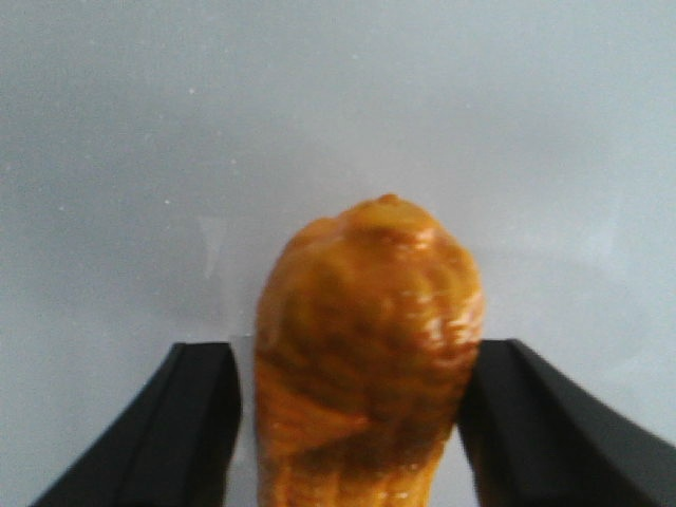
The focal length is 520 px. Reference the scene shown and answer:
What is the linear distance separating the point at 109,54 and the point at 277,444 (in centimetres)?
8.7

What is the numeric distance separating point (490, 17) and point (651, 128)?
1.83 inches

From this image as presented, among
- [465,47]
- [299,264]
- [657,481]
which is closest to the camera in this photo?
[657,481]

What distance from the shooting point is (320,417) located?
95 mm

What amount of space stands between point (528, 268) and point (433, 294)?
57 mm

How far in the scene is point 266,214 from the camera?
12.5 cm

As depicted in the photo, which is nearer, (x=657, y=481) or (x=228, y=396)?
(x=657, y=481)

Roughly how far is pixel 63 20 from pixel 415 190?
8.3cm

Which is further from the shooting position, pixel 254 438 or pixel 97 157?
pixel 254 438

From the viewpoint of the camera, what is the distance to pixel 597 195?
0.126 meters

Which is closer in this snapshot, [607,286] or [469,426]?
[469,426]

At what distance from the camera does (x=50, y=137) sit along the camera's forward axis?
4.58 inches

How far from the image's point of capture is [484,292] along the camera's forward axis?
0.136 m

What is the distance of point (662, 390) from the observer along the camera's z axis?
15.1 centimetres

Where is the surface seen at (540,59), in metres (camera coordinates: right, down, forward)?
(0.045, -0.039, 0.114)

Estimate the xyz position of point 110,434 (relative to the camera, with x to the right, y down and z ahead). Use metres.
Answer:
(-0.036, 0.031, 0.083)

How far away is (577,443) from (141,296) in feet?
0.336

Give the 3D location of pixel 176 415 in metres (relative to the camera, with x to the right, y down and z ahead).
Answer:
(-0.027, 0.029, 0.088)

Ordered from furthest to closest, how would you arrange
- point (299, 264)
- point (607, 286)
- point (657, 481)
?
point (607, 286) > point (299, 264) > point (657, 481)

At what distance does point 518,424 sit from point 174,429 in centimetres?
5.7

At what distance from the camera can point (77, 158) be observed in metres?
0.119

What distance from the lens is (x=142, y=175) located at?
0.395 ft

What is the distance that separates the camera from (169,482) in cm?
7.6
